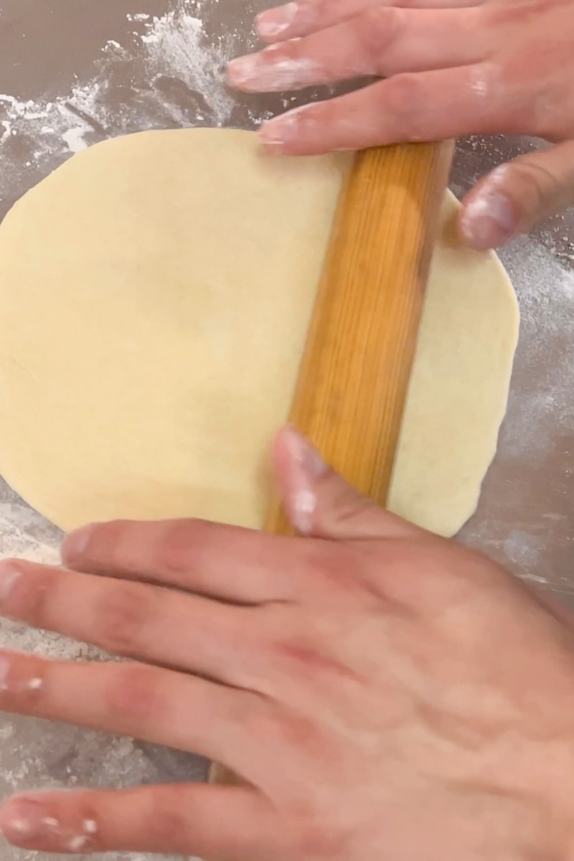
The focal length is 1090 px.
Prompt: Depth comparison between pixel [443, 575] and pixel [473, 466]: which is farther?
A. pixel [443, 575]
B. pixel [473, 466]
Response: B. pixel [473, 466]

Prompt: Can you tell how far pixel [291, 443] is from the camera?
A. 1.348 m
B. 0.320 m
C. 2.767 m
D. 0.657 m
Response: B. 0.320 m

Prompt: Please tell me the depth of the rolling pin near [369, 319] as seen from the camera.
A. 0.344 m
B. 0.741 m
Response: A. 0.344 m

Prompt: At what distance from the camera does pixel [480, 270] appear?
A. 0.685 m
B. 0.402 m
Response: B. 0.402 m

